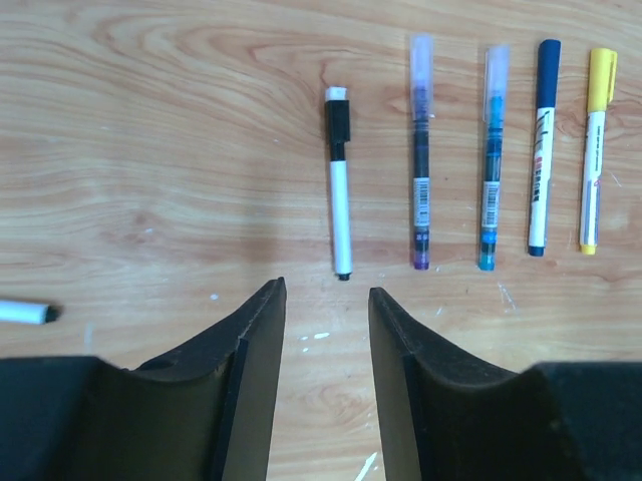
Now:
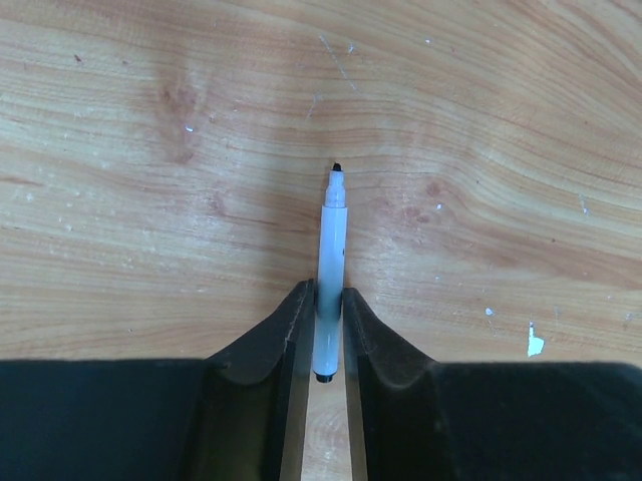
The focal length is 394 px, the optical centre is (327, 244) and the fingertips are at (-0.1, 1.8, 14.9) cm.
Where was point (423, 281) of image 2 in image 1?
[156, 283]
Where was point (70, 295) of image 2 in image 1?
out of view
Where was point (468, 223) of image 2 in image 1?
[175, 237]
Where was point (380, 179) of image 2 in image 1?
[100, 219]
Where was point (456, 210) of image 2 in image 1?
[163, 230]
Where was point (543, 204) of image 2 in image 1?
[224, 215]
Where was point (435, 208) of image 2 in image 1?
[147, 232]
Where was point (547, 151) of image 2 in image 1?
[213, 181]
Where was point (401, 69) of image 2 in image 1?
[91, 147]
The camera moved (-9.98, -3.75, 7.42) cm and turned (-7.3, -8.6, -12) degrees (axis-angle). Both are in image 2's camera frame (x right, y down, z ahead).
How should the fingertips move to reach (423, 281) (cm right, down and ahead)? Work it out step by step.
In image 1: (156, 283)
Lens distortion: small
With the camera's turn undone = (156, 283) rotated by (7.3, 8.6, 12) degrees = (223, 204)
Disparity in x = 223 - 423 = -200 px
Pixels from centre = 223 - 327 = -104 px
Depth = (focal length × move right - pixels from centre × move ahead) / disparity = (394 × (-9.98) - (-104) × 7.42) / (-200) = (-3932.12 - (-771.68)) / (-200) = -3160.44 / (-200) = 15.8 cm
Right of the camera = (x - centre x) × depth / focal length = (423 - 327) × 15.8 / 394 = 3.8 cm
Down from the camera = (y - centre y) × depth / focal length = (281 - 244) × 15.8 / 394 = 1.5 cm
Offset = (right, down, depth) - fingertips = (3.8, 1.5, 15.8) - (-0.1, 1.8, 14.9) = (3.9, -0.3, 0.9) cm
If I closed now, would that point be between the fingertips? maybe
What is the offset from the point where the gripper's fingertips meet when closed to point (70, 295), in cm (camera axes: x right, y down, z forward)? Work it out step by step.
In image 1: out of view, so can't triangulate
Depth by eye ≈ 14.4 cm
Right of the camera = (x - centre x) × depth / focal length = (70 - 327) × 14.4 / 394 = -9.4 cm
Down from the camera = (y - centre y) × depth / focal length = (295 - 244) × 14.4 / 394 = 1.9 cm
Offset = (right, down, depth) - fingertips = (-9.4, 1.9, 14.4) - (-0.1, 1.8, 14.9) = (-9.3, 0.1, -0.5) cm
If I closed now, would that point be between the fingertips? no
